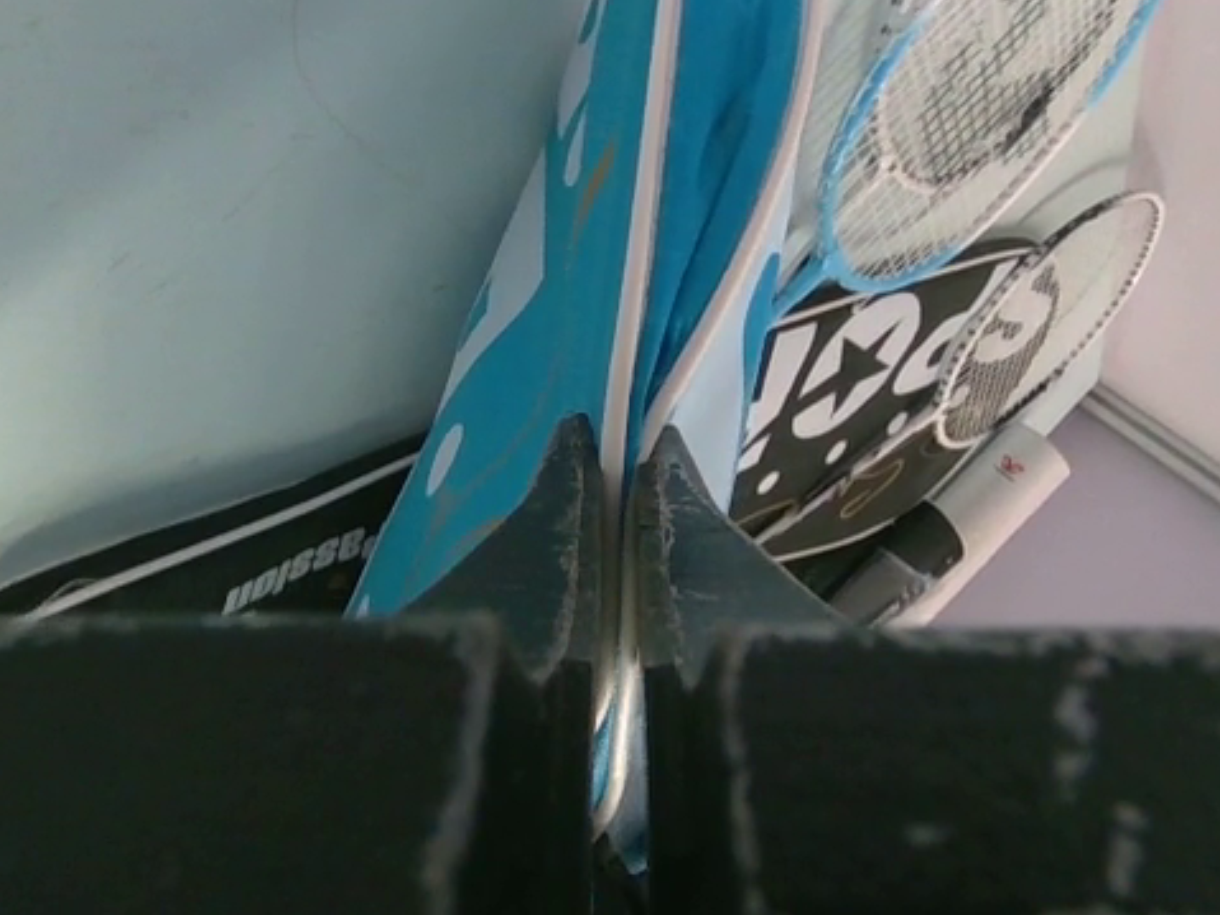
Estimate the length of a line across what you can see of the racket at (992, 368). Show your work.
Actual size: about 34.6 cm
Edge pixels: (819, 551), (1156, 197)
Size in the image = sqrt((1156 - 819)^2 + (551 - 197)^2) = 489 px
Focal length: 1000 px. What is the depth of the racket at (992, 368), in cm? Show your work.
Depth = focal length * actual size / size in the image = 1000 * 34.6 / 489 = 70.8 cm
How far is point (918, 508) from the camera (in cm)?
76.7
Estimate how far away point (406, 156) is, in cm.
30.0
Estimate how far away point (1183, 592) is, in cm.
93.8
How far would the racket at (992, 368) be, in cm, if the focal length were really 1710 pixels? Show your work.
Depth = focal length * actual size / size in the image = 1710 * 34.6 / 489 = 121.0 cm
